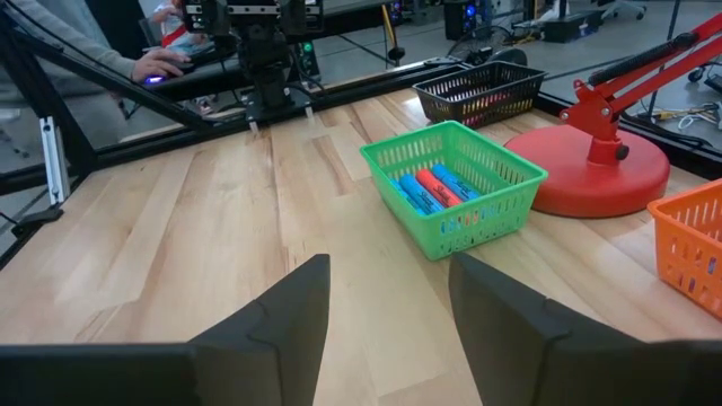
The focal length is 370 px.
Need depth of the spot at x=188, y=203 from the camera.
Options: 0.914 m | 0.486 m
0.486 m
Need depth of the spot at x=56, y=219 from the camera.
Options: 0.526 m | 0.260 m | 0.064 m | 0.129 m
0.526 m
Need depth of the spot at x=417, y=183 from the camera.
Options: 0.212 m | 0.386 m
0.386 m
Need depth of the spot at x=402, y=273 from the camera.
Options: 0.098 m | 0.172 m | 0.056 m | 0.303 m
0.303 m
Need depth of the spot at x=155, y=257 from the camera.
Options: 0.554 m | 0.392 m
0.392 m
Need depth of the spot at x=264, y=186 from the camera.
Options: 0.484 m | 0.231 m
0.484 m
